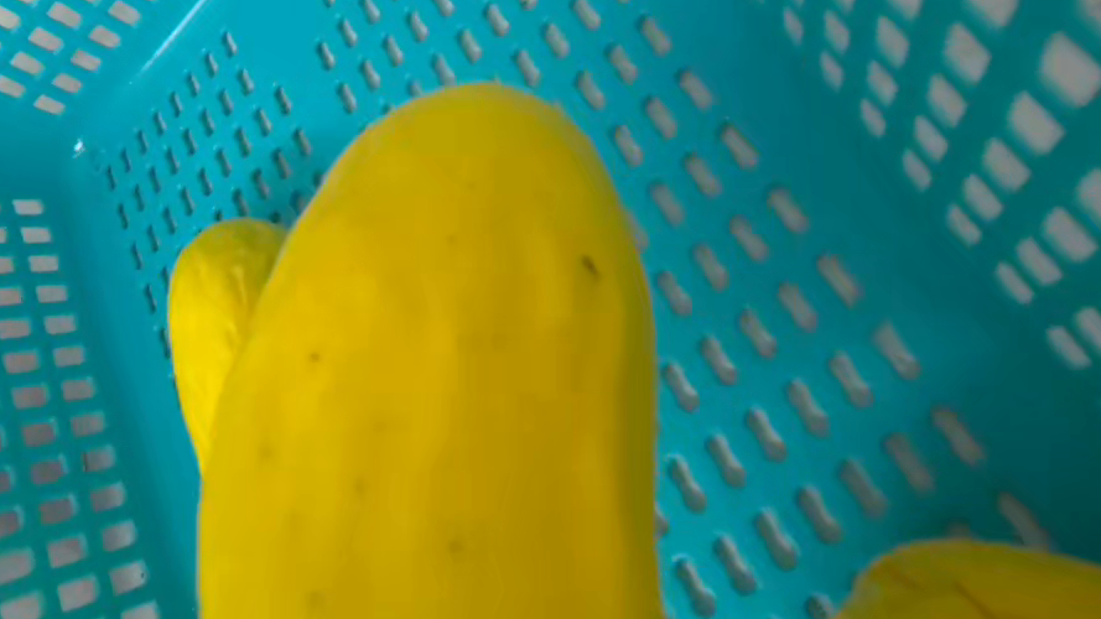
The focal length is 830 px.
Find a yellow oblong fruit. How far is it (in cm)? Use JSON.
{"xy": [425, 513], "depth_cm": 6.8}
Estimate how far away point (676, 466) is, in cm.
16.6
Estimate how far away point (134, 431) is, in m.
0.253
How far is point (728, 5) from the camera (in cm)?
16.6
